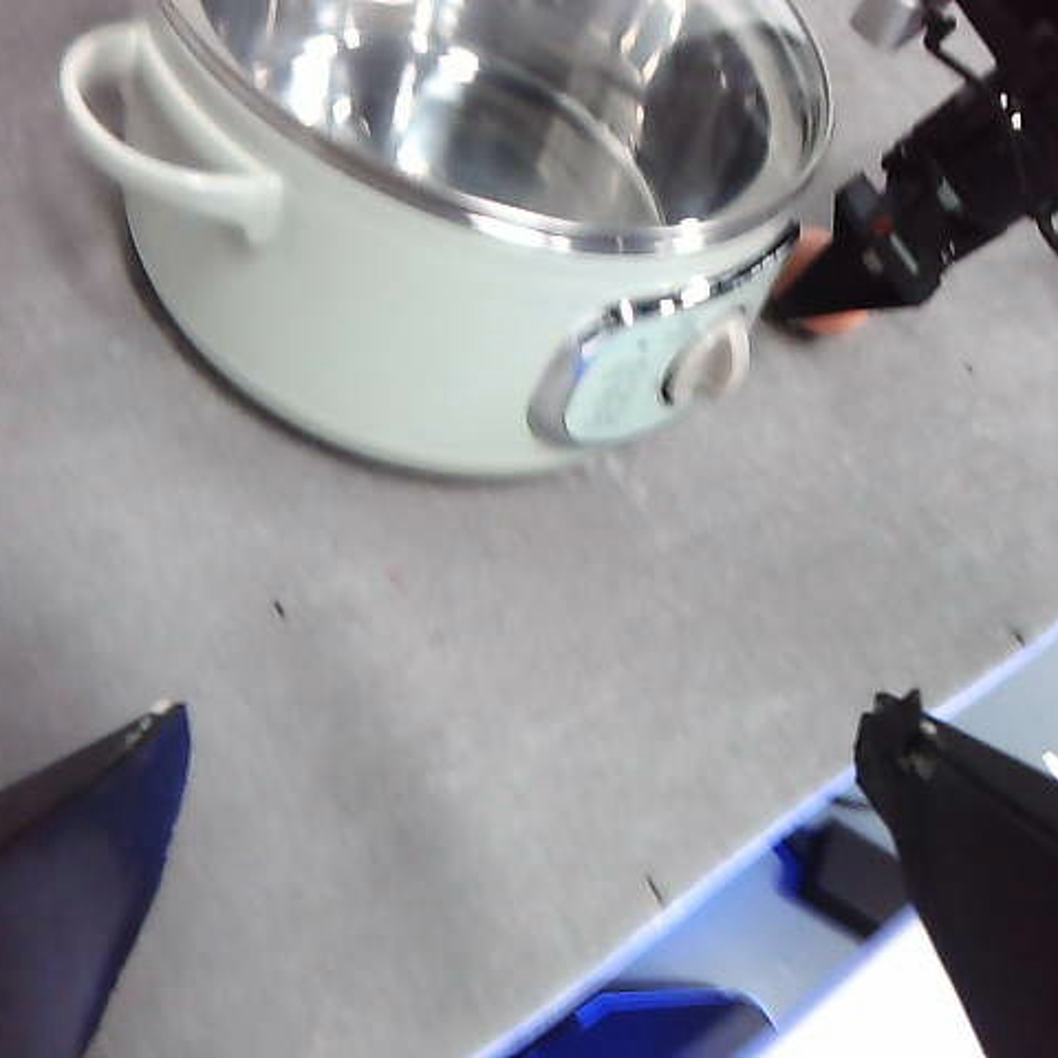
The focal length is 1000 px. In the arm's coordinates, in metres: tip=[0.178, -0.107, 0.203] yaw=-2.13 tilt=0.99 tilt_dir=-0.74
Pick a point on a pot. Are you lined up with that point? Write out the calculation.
Pot: pixel (477, 236)
Going straight down, the gripper lands at: (346, 1009)
Gap right in the picture ≈ 0.001 m
Gap up in the picture ≈ 0.173 m
Picture right, in the arm's axes = (cos(yaw), sin(yaw)) = (cos(-2.13), sin(-2.13)) = (-0.531, -0.848)
Picture up, in the arm's axes = (-sin(yaw), cos(yaw)) = (0.848, -0.531)
Move = gap right × picture right + gap up × picture up = 0.001 × (-0.531, -0.848) + 0.173 × (0.848, -0.531) = (0.146, -0.093) m
Goal = tip + move = (0.178, -0.107) + (0.146, -0.093) = (0.324, -0.200) m
Length of the move = √(0.146² + (-0.093)²) = 0.173 m
Lined up (within 0.02 m)? 0.173 ≥ 0.02, so no
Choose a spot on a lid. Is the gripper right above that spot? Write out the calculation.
Lid: pixel (618, 126)
Going straight down, the gripper lands at: (346, 1009)
Gap right in the picture ≈ 0.077 m
Gap up in the picture ≈ 0.361 m
Picture right, in the arm's axes = (cos(yaw), sin(yaw)) = (cos(-2.13), sin(-2.13)) = (-0.531, -0.848)
Picture up, in the arm's axes = (-sin(yaw), cos(yaw)) = (0.848, -0.531)
Move = gap right × picture right + gap up × picture up = 0.077 × (-0.531, -0.848) + 0.361 × (0.848, -0.531) = (0.265, -0.257) m
Goal = tip + move = (0.178, -0.107) + (0.265, -0.257) = (0.443, -0.364) m
Length of the move = √(0.265² + (-0.257)²) = 0.369 m
Lined up (within 0.02 m)? 0.369 ≥ 0.02, so no
